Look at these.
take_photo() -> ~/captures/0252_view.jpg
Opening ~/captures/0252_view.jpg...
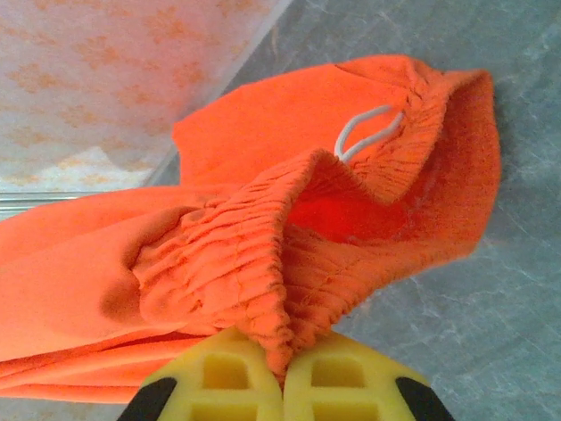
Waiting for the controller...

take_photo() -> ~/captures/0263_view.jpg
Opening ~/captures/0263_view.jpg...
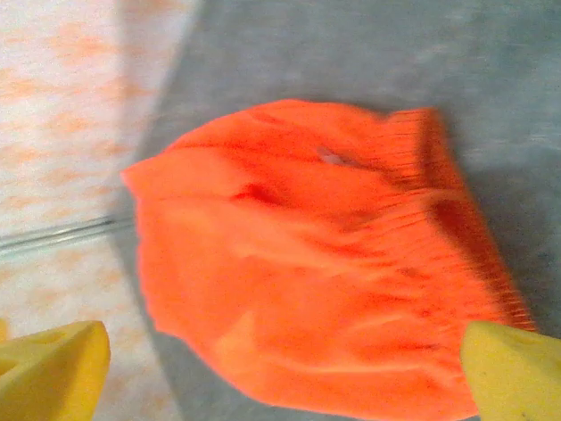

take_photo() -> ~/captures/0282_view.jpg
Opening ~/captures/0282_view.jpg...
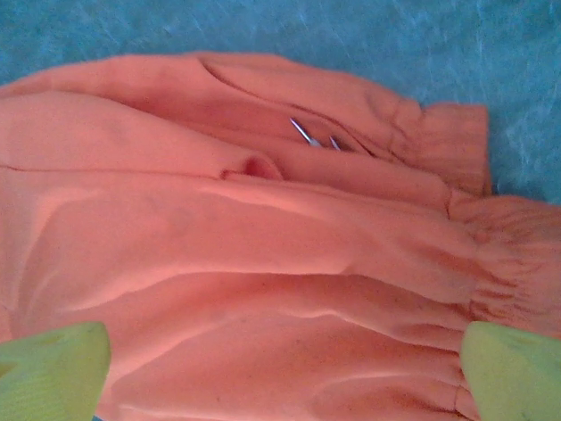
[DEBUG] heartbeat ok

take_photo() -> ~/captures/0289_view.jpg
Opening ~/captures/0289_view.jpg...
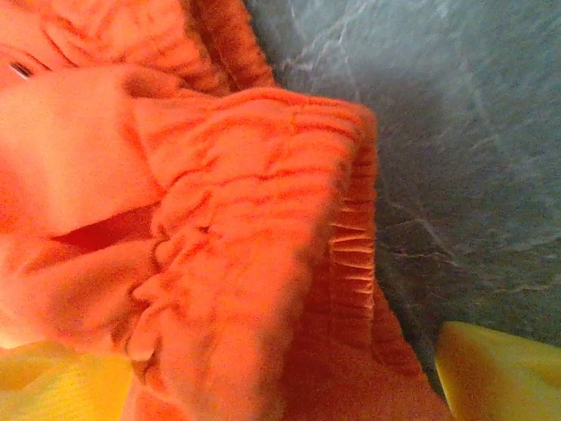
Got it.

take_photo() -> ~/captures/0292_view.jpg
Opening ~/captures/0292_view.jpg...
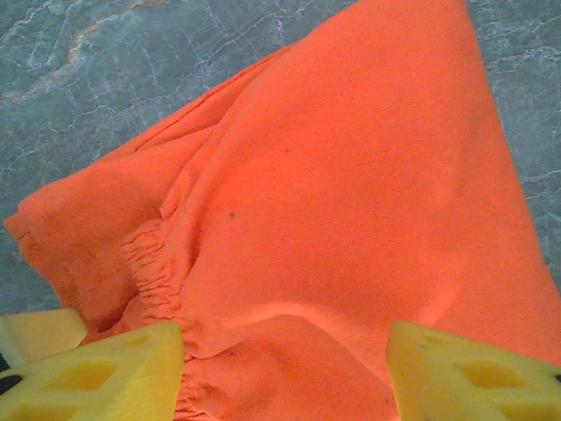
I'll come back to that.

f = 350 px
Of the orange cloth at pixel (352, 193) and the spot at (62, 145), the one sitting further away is the spot at (62, 145).
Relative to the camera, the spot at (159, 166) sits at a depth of 182mm.
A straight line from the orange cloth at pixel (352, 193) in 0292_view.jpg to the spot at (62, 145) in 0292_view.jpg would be 187mm long.
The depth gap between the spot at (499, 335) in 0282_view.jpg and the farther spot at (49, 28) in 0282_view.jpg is 210mm.
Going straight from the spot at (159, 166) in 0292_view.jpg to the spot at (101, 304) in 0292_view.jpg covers 82mm.
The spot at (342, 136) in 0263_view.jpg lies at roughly 230mm from the camera.
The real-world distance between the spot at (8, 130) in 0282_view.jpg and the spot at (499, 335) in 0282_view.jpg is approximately 362mm.
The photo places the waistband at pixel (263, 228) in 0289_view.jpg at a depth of 66mm.
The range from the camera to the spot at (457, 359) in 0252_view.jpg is 271mm.
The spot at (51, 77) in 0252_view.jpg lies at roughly 456mm from the camera.
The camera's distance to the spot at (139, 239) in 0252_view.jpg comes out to 115mm.
